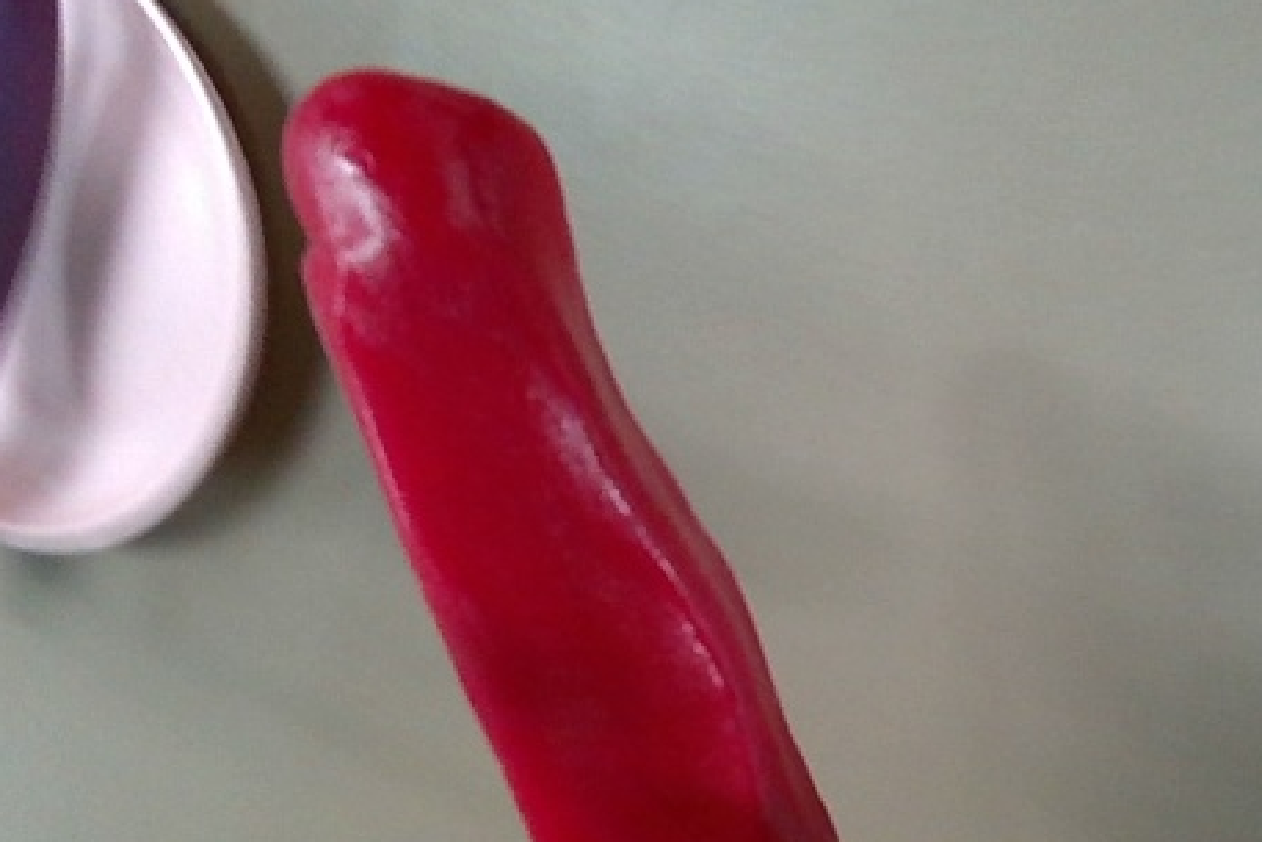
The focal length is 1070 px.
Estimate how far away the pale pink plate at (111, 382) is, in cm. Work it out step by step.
Real size ≈ 16.8 cm
Edge pixels: (84, 550), (172, 25)
Size in the image = √((172 − 84)² + (550 − 25)²) = 532 px
Depth = focal length × real size ÷ size in the image = 1070 × 16.8 ÷ 532 = 33.8 cm
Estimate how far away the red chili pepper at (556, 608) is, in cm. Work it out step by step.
Real size ≈ 3.0 cm
Edge pixels: (448, 650), (713, 549)
Size in the image = √((713 − 448)² + (650 − 549)²) = 284 px
Depth = focal length × real size ÷ size in the image = 1070 × 3.0 ÷ 284 = 11.3 cm
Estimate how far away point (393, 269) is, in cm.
9.7
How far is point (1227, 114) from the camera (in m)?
0.254
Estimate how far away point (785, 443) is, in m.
0.304
